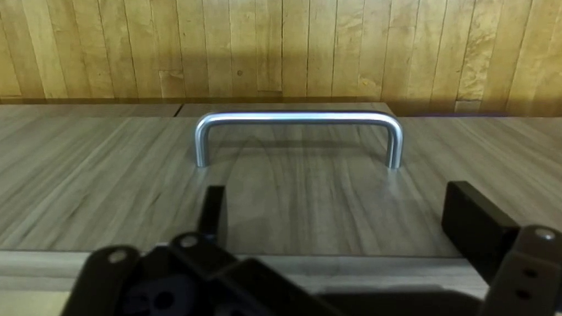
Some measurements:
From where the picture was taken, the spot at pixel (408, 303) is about 3.7 in away.
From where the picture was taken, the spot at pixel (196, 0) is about 35.1 in away.
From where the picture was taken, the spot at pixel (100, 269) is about 3.9 in away.
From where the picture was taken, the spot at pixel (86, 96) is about 38.2 in away.
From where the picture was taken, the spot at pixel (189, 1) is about 35.1 in away.
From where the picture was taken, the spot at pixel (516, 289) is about 3.6 in away.
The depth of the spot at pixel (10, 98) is 38.2 in.
